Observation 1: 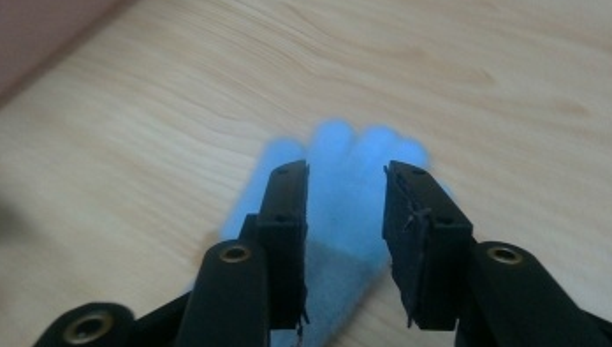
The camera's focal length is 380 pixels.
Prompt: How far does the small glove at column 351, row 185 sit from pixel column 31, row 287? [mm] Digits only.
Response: 150

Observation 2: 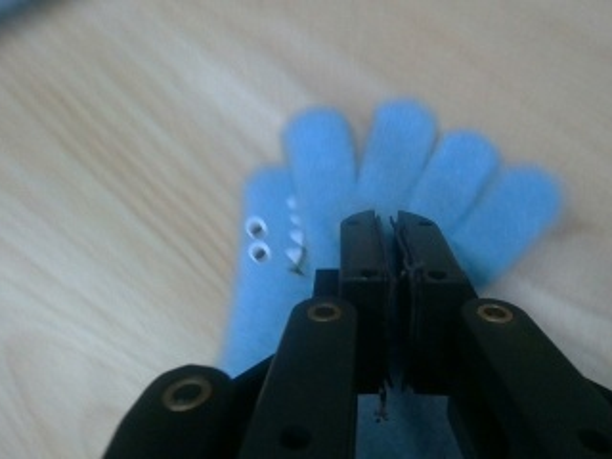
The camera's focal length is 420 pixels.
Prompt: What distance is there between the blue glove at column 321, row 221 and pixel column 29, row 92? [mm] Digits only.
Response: 114

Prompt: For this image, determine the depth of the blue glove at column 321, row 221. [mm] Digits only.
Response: 108

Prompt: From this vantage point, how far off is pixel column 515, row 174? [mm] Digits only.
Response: 125

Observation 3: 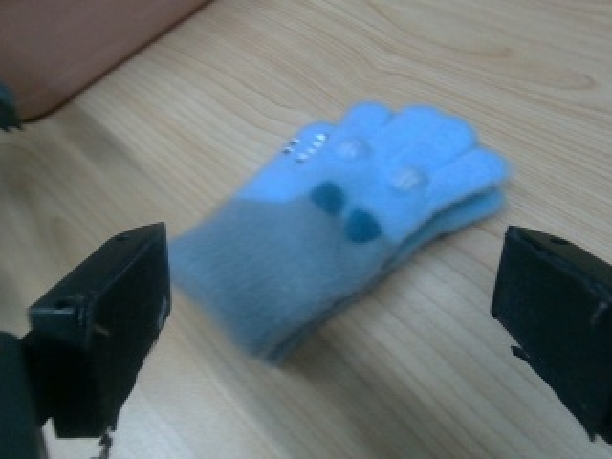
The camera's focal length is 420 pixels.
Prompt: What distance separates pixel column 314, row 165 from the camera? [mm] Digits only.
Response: 172

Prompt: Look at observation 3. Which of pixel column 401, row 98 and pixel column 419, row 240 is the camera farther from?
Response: pixel column 401, row 98

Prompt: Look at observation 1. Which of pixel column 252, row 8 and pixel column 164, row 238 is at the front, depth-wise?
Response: pixel column 164, row 238

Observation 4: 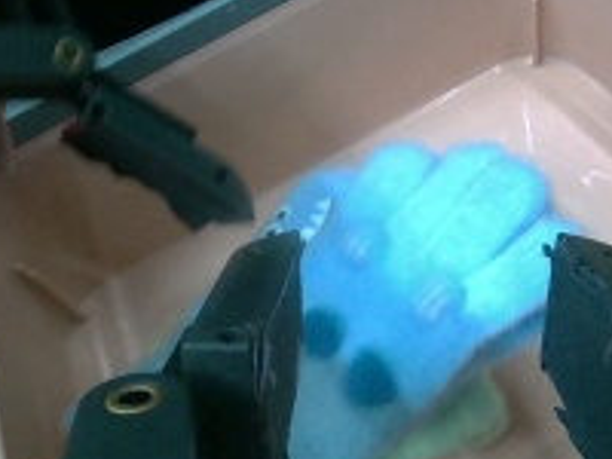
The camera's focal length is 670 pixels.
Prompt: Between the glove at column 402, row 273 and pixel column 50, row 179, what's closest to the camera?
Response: glove at column 402, row 273

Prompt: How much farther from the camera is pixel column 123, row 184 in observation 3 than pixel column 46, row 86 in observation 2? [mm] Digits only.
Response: 68

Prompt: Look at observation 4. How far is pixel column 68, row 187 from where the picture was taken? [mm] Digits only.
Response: 255

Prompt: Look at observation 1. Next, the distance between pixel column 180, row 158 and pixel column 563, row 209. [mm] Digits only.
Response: 187

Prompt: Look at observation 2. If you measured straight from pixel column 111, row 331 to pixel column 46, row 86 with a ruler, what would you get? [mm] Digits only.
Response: 89

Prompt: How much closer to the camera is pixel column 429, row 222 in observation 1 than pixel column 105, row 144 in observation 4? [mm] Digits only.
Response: 74

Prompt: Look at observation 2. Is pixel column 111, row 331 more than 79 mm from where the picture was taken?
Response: Yep.

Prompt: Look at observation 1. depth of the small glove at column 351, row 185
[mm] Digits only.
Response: 182

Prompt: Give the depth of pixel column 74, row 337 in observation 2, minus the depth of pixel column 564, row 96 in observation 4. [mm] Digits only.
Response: -157

